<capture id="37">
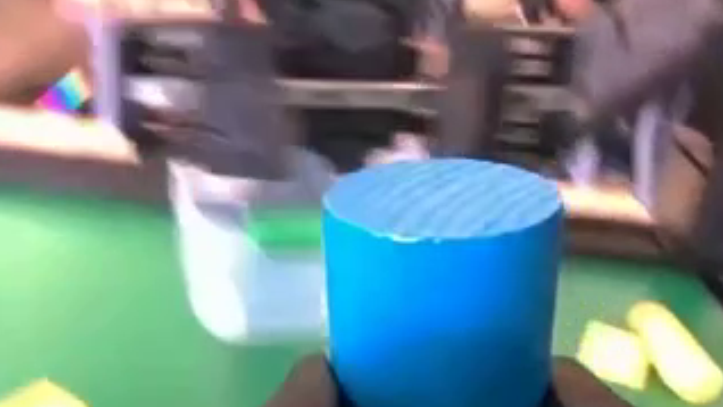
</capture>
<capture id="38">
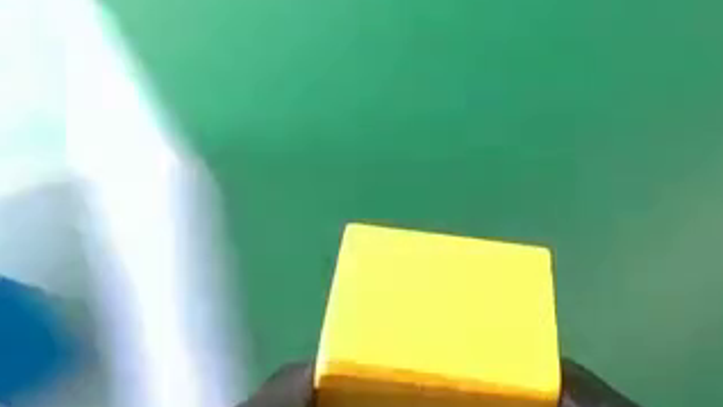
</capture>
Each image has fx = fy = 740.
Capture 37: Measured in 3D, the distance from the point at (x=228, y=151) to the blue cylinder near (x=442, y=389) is 0.19 meters.
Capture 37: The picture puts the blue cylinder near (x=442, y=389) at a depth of 0.08 meters.
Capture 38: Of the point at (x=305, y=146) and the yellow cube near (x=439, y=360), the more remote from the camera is the point at (x=305, y=146).
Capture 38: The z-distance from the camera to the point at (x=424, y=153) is 0.22 meters.
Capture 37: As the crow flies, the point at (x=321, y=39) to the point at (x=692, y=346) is 0.33 meters.
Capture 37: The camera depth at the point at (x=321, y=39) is 0.30 meters.
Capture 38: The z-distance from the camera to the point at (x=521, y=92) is 0.22 meters.
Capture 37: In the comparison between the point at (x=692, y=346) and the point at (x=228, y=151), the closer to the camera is the point at (x=228, y=151).
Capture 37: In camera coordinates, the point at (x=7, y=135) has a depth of 0.69 meters.
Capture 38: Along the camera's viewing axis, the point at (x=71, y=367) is 0.22 meters out.
